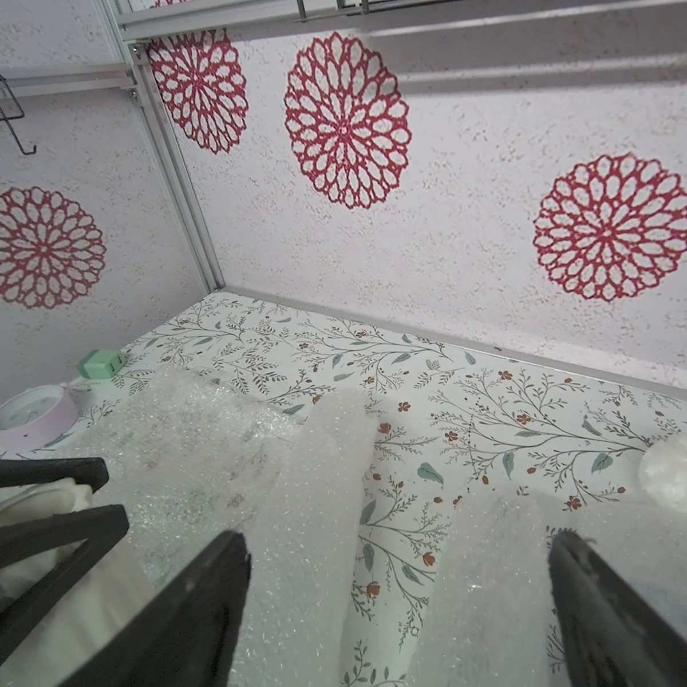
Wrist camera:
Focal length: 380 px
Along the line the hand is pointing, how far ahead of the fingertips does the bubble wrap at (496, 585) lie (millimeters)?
100 millimeters

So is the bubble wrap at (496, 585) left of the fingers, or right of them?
Right

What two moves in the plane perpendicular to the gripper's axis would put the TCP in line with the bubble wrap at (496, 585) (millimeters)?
65 millimeters right and 168 millimeters down

